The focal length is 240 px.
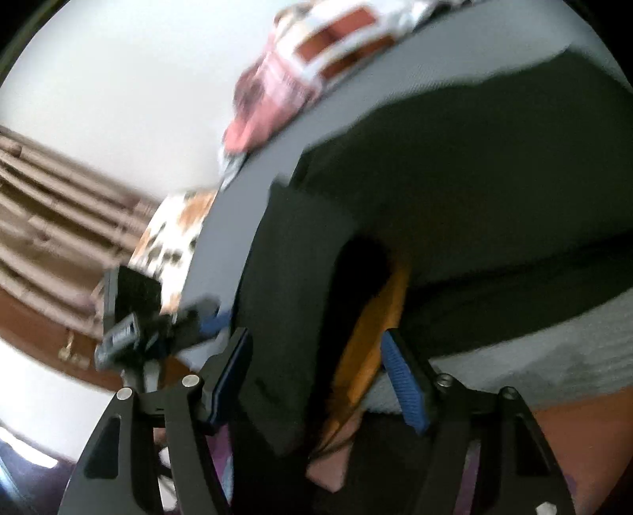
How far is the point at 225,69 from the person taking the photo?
46.6 centimetres

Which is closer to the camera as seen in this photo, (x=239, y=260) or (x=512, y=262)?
(x=512, y=262)

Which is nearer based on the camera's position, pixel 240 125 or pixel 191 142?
pixel 240 125

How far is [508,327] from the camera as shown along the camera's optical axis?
0.10 m

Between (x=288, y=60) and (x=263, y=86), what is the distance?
0.298 feet

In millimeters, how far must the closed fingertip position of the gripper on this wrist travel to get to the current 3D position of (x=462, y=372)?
85

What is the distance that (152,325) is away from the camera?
165mm

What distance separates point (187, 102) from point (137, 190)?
628mm

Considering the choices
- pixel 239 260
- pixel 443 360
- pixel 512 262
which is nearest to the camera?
pixel 512 262

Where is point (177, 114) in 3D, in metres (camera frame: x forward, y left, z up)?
(0.588, 0.458, 0.512)

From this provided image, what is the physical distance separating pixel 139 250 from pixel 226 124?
563mm

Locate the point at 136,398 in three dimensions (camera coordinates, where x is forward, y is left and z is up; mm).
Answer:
(62, 66, -48)

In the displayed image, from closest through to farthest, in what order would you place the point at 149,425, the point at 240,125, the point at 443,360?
the point at 149,425 < the point at 443,360 < the point at 240,125

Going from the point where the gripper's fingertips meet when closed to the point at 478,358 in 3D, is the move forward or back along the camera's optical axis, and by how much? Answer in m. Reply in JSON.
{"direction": "back", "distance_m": 0.025}

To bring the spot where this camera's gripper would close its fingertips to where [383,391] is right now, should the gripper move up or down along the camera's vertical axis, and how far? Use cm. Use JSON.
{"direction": "down", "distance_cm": 4.5}

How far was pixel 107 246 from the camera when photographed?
815 mm

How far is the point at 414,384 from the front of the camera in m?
0.07

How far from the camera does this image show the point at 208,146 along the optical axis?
2.394 feet

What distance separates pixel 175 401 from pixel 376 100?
1.185 ft

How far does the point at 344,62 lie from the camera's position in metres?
0.32

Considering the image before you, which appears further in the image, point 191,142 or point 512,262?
point 191,142

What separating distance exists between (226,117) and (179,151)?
26.5 centimetres

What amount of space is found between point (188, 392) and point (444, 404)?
0.09m

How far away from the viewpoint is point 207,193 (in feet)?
2.77

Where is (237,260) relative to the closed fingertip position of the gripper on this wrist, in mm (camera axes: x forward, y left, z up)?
(273, 136, 51)

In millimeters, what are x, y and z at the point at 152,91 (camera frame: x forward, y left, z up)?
(485, 520, 567)

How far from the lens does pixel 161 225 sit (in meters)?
0.80
